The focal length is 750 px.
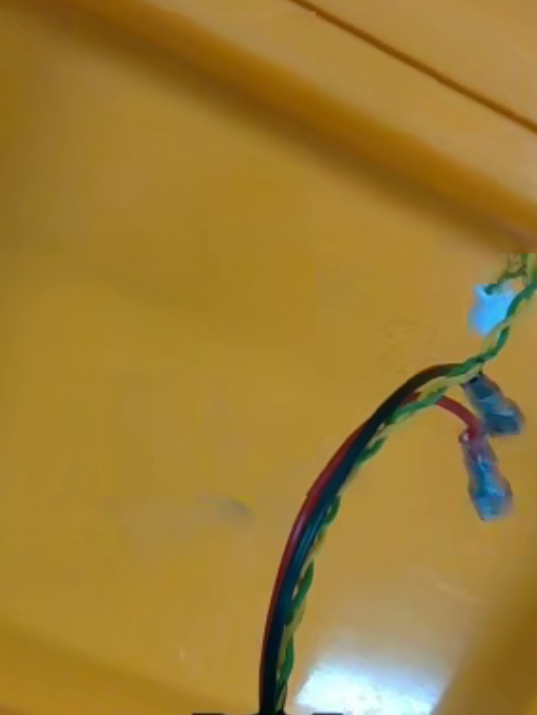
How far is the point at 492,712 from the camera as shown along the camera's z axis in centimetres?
31.7

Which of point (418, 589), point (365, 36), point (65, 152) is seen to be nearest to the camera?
point (365, 36)

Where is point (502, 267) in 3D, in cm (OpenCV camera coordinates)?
(8.2, -3.1, 26.2)

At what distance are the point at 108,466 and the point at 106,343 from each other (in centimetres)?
4.8

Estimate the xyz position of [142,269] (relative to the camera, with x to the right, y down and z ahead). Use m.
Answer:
(-0.044, -0.030, 0.260)

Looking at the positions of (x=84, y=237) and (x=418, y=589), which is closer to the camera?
(x=84, y=237)

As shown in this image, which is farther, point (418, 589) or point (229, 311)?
point (418, 589)

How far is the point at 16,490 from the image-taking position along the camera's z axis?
28.2 centimetres

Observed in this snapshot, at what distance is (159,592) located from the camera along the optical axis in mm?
296

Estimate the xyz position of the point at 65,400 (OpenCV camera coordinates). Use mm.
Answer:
(-74, 16, 272)

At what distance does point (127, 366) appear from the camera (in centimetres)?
26.9

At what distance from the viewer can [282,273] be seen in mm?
261

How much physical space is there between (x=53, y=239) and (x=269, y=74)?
106mm

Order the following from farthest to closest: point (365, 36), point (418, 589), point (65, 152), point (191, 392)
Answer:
point (418, 589), point (191, 392), point (65, 152), point (365, 36)

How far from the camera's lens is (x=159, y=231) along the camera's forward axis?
0.841ft

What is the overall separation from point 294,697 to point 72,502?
4.96 inches

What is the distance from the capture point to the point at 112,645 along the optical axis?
0.993ft

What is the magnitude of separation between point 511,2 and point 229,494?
0.19 m

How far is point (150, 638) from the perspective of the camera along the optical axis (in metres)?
0.30

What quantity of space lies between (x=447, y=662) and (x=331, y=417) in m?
0.12

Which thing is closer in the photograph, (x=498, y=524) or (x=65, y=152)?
(x=65, y=152)

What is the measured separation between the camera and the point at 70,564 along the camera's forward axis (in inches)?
11.49

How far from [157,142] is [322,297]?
3.01 inches
